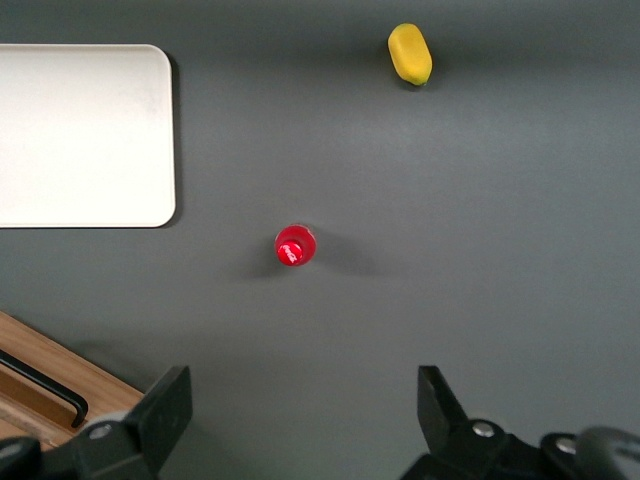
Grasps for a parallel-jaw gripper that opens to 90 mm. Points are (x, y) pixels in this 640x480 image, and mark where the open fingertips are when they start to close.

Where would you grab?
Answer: [[274, 235], [319, 261]]

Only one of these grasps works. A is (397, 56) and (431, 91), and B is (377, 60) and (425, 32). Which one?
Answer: B

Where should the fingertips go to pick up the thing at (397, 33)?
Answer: [[384, 76], [434, 48]]

